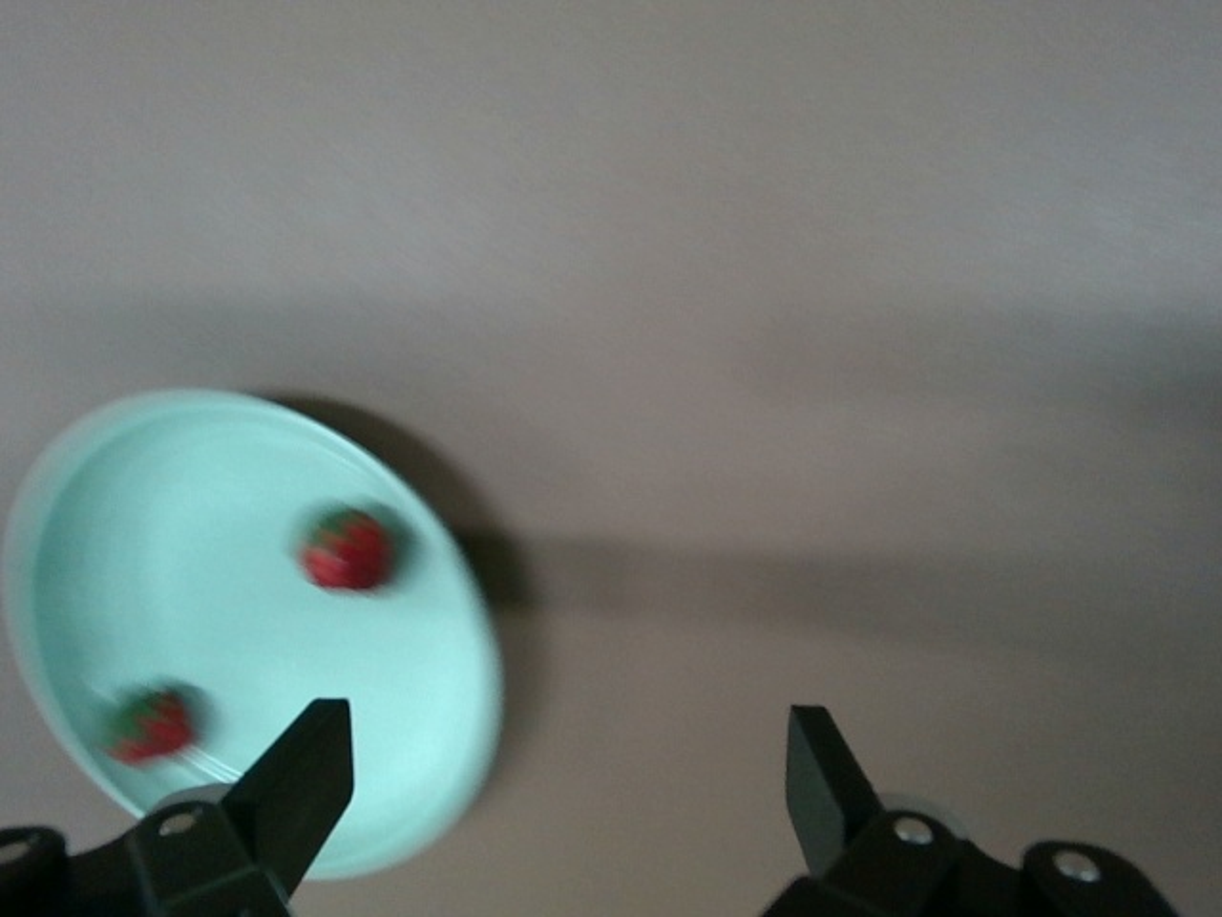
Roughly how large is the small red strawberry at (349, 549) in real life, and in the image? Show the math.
Physical span ≈ 3.2 cm
Opposite edges: (302, 549), (394, 549)
Span in the image = 394 - 302 = 92 px
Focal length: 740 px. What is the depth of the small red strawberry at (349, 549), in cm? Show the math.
Distance from the camera = focal length · physical span / span in the image = 740 · 3.2 / 92 = 25.7 cm
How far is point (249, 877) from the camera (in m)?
0.086
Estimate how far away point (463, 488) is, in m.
0.278
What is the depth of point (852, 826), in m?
0.113
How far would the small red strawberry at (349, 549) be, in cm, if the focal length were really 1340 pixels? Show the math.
Distance from the camera = focal length · physical span / span in the image = 1340 · 3.2 / 92 = 46.6 cm
